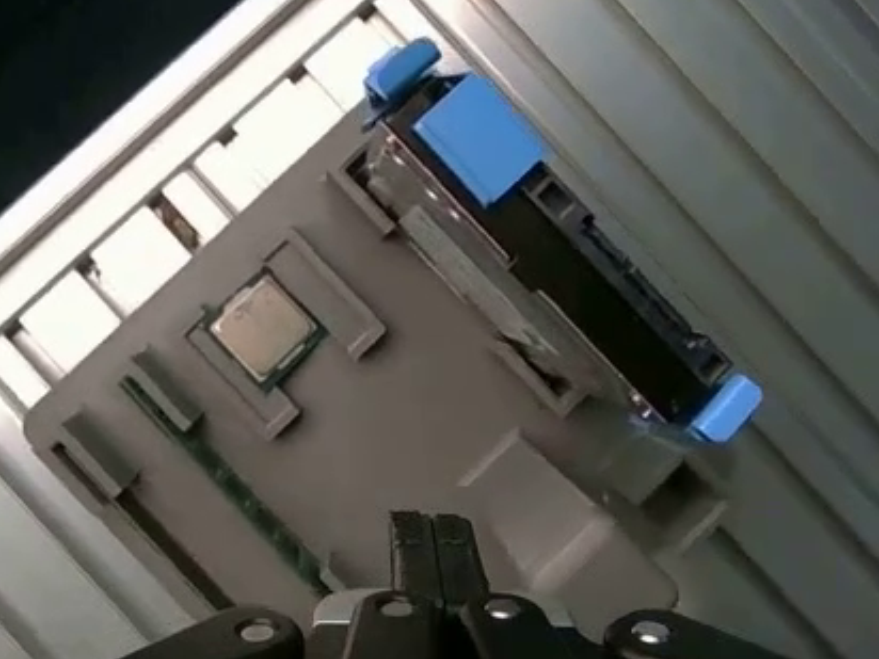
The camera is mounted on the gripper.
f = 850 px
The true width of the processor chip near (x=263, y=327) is 3.6 cm.
